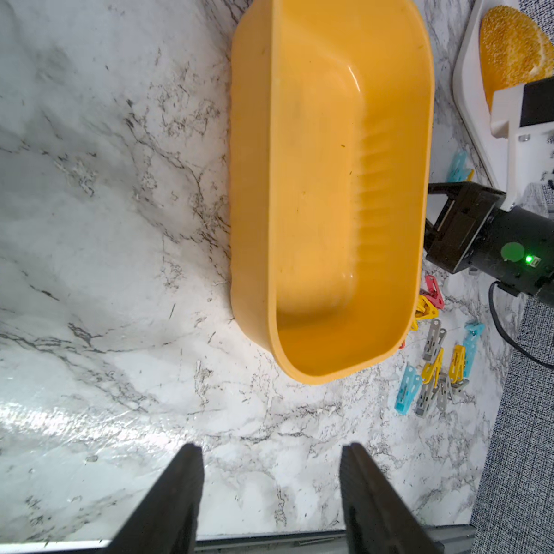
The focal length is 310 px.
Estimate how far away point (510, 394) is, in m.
0.69
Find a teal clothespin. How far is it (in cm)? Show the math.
Location: (409, 387)
Endpoints: (402, 414), (415, 369)
Span in pixels = √((415 − 402)² + (414 − 369)²) = 47 px
Real span ≈ 5.7 cm
Distance = focal length × real span ÷ span in pixels = 310 × 5.7 ÷ 47 = 37.6 cm
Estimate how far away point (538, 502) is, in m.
0.60
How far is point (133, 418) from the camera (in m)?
0.19
